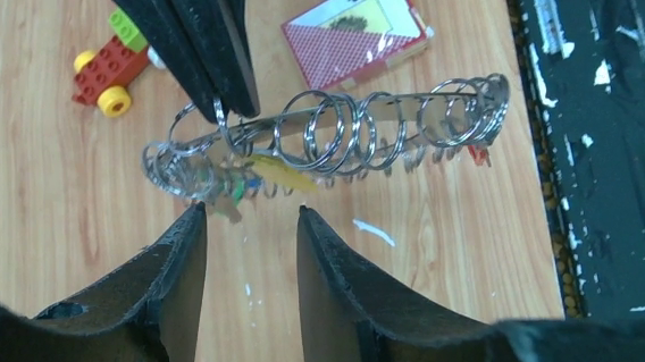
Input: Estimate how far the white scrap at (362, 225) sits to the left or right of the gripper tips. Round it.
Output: right 0.08m
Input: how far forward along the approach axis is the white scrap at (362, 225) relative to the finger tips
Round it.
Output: ~0.11m
